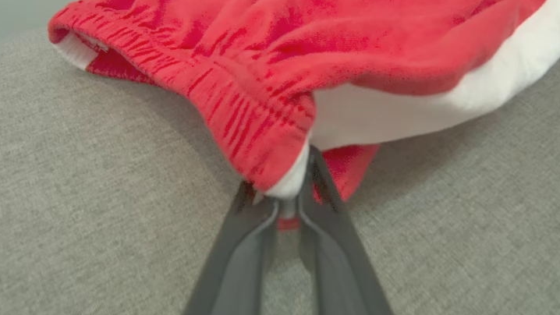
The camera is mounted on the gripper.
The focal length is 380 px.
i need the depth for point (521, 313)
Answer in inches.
5.1 in
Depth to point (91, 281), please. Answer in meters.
0.128 m
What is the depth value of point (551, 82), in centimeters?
21.3 cm
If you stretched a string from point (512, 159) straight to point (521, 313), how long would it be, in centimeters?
7.2 cm
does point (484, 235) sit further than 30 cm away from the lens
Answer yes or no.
no
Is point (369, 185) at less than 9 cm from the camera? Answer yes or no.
no
